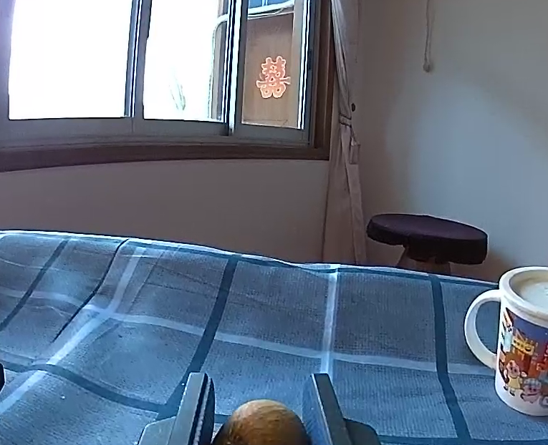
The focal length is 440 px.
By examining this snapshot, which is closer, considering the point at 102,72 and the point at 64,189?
the point at 64,189

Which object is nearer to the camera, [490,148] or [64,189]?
[64,189]

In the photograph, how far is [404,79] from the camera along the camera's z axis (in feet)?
7.916

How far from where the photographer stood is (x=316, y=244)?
97.73 inches

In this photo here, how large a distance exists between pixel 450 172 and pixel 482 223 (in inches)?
13.07

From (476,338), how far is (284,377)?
17.3 centimetres

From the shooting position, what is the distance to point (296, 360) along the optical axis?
35.3 centimetres

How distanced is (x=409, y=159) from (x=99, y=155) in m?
1.745

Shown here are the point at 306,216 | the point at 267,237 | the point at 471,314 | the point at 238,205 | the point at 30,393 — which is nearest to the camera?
the point at 30,393

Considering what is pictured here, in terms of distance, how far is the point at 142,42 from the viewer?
148.9 cm

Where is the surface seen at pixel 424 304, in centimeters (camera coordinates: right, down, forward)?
(14.2, 7.4, 39.1)

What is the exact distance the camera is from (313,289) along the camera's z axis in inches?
16.22

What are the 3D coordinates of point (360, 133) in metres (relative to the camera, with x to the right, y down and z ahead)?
(0.528, -0.550, 2.620)

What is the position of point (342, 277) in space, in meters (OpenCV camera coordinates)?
(0.067, 0.052, 0.420)

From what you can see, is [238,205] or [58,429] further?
[238,205]

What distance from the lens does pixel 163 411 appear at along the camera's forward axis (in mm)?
271

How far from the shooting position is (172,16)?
1621mm

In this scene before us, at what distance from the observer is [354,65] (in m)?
2.324

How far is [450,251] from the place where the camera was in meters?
1.881

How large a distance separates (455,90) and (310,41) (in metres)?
0.835

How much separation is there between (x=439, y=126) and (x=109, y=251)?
2245mm

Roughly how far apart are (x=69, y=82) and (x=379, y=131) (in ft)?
5.862

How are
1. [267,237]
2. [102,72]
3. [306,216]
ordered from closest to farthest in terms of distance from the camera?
[102,72] < [267,237] < [306,216]
